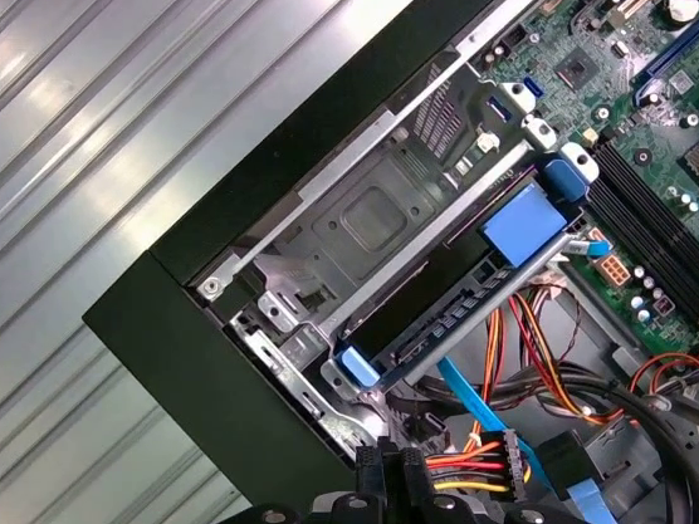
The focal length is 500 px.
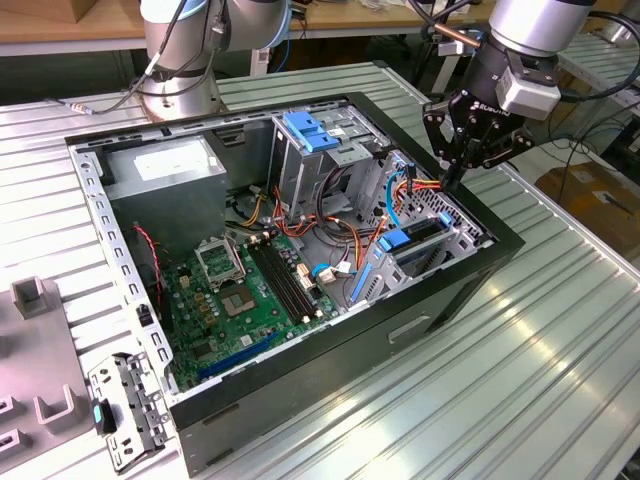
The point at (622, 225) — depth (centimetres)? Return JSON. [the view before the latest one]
{"result_cm": 31.6}

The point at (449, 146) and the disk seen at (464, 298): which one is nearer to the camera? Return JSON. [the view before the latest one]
{"result": "disk seen at (464, 298)"}

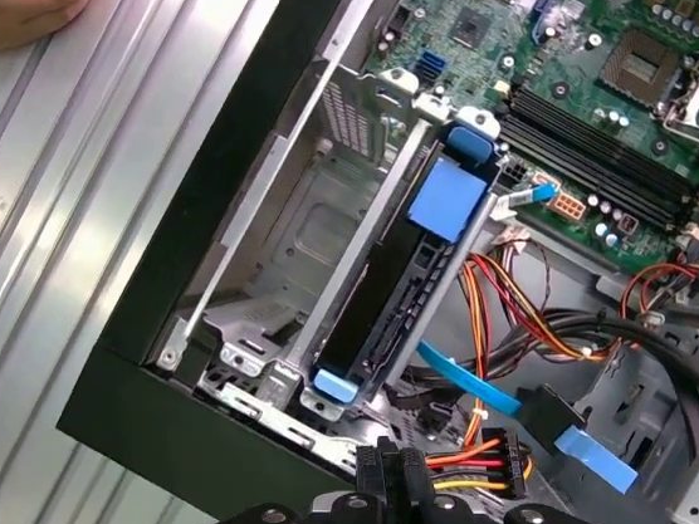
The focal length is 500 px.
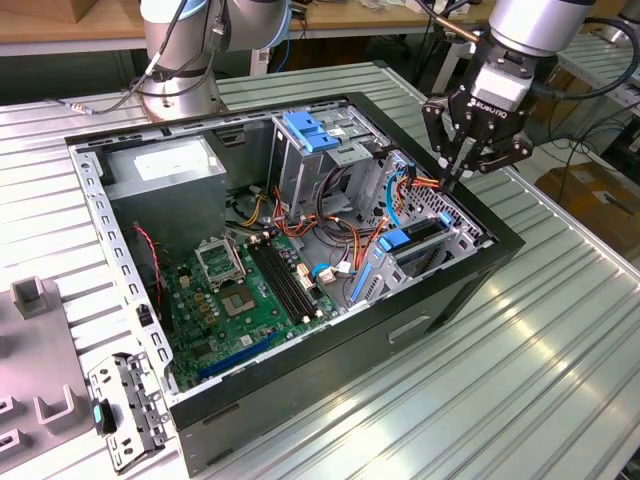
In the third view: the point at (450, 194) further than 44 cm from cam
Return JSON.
{"result": false}

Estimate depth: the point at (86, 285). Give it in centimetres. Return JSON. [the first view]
{"result_cm": 36.3}

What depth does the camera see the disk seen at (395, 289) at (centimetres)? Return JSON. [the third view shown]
{"result_cm": 19.4}

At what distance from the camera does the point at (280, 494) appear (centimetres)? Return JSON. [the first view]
{"result_cm": 17.6}

